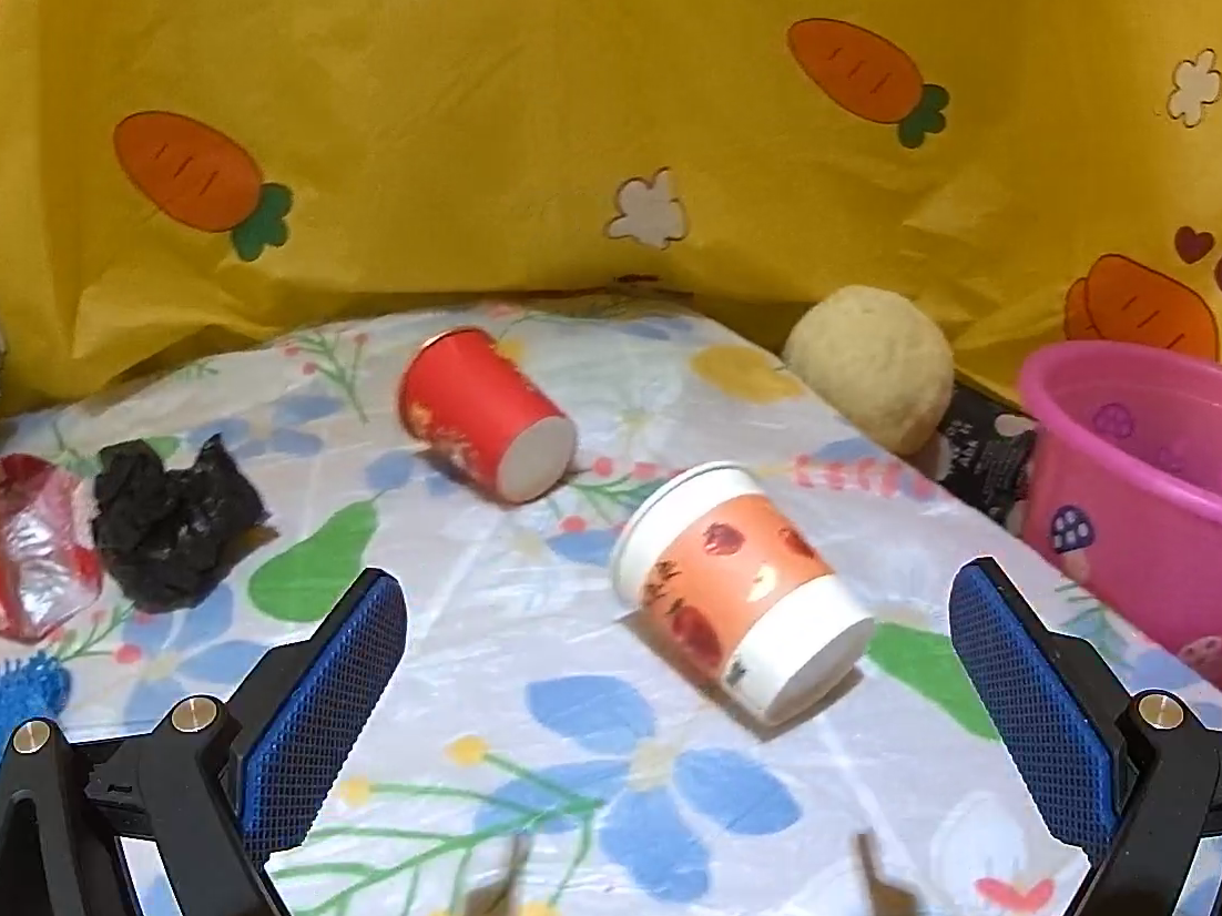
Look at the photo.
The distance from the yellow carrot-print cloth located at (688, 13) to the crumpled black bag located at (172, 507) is 46.8 cm.
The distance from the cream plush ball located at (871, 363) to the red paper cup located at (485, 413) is 29.4 cm.
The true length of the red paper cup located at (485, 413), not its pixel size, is 10.3 cm.
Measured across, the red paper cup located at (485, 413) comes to 6.1 cm.
